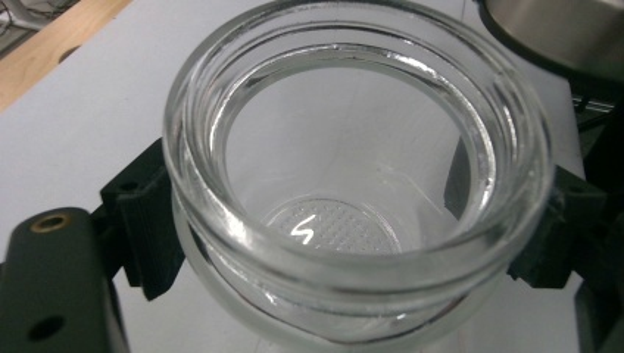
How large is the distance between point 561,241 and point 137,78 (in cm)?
35.4

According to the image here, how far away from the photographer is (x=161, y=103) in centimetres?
29.7

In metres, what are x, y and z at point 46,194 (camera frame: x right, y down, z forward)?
(-0.205, 0.014, 0.244)

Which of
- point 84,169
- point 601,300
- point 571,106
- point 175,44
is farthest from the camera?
point 175,44

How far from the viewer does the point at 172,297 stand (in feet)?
0.667

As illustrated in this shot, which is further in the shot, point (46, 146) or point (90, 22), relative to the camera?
point (90, 22)

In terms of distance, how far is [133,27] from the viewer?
0.364 m

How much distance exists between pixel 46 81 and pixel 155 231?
1.123 ft

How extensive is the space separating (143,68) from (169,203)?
0.995 feet

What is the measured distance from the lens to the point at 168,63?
32.9 centimetres

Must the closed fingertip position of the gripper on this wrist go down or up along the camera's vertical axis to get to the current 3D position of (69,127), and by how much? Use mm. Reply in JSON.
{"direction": "up", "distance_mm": 39}

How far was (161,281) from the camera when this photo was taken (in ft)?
0.265

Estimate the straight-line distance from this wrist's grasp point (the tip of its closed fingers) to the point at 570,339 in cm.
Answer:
19.8

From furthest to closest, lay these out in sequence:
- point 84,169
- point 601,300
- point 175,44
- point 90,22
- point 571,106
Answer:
point 90,22 → point 175,44 → point 571,106 → point 84,169 → point 601,300

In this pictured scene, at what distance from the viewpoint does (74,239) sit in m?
0.063

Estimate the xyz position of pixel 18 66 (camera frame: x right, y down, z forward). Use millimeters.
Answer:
(-327, -122, 353)

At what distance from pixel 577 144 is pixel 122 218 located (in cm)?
33.6

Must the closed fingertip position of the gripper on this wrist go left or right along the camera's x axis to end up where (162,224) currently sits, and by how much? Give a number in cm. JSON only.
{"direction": "left", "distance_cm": 4.1}

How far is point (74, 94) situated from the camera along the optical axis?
30.2cm

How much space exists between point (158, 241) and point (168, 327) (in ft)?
0.487

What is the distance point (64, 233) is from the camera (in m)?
0.065

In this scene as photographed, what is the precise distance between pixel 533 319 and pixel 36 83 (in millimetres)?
492

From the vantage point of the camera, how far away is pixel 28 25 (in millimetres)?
1382

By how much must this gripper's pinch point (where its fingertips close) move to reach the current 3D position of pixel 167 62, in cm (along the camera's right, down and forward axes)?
(-15.5, -11.4, 22.2)

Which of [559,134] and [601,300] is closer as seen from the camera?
[601,300]

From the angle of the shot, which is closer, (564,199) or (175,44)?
(564,199)

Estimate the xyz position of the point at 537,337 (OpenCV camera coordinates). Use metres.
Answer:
(0.136, 0.097, 0.190)
